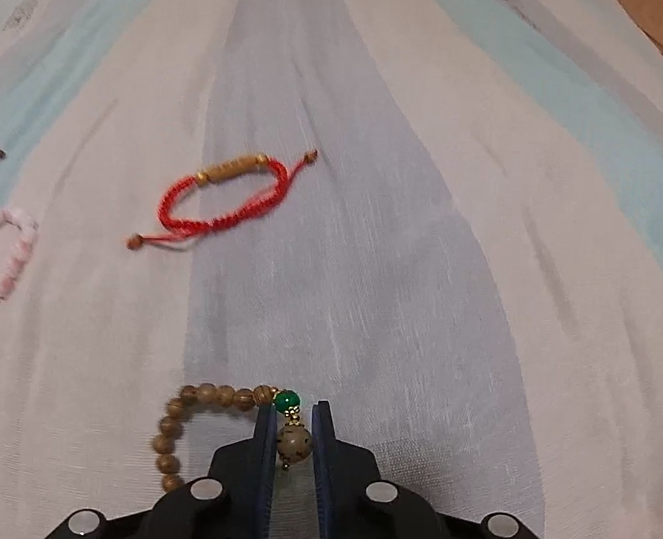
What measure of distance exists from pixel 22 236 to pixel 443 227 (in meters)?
0.242

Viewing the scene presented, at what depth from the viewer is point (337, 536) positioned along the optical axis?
62mm

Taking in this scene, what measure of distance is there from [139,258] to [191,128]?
113 mm

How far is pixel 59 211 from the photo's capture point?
0.198 metres

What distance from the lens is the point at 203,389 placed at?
0.142 m

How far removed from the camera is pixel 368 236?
196mm

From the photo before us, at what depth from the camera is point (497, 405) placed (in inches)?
5.96

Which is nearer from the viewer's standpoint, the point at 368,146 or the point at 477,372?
the point at 477,372

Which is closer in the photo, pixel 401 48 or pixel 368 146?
pixel 368 146

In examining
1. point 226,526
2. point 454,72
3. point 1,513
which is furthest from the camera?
point 454,72

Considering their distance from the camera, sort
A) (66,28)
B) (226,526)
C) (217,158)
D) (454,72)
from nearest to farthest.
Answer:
(226,526), (217,158), (454,72), (66,28)

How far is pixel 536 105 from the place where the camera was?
1.005 feet

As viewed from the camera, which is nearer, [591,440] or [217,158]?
[591,440]

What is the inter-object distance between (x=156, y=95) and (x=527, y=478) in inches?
13.90

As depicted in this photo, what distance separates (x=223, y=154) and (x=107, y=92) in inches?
6.82

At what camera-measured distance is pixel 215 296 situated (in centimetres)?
17.1

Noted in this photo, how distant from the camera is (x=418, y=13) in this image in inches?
17.30

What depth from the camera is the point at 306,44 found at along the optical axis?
34.4cm

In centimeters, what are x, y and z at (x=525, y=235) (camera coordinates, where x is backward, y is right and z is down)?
(-20.7, 11.1, -2.2)

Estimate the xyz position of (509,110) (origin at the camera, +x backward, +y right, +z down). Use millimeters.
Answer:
(-291, 150, -137)

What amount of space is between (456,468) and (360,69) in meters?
0.306

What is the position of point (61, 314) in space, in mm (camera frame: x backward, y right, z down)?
(-159, -131, 18)

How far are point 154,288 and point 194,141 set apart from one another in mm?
114
